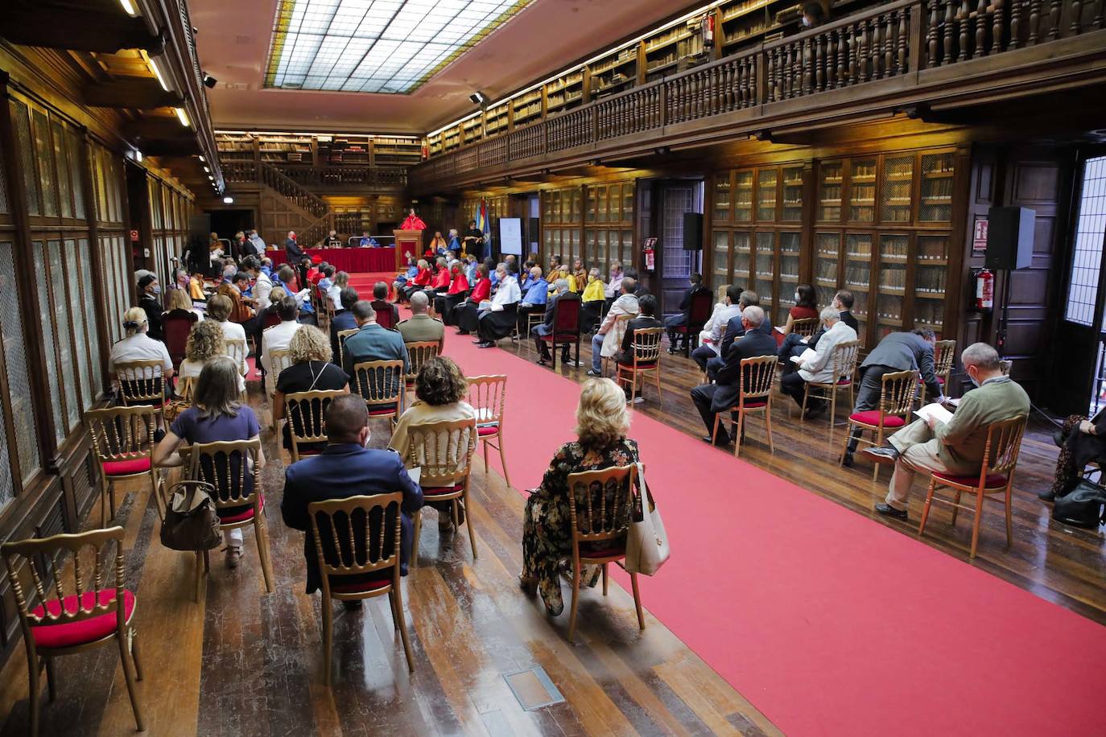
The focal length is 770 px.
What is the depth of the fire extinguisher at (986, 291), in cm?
694.9
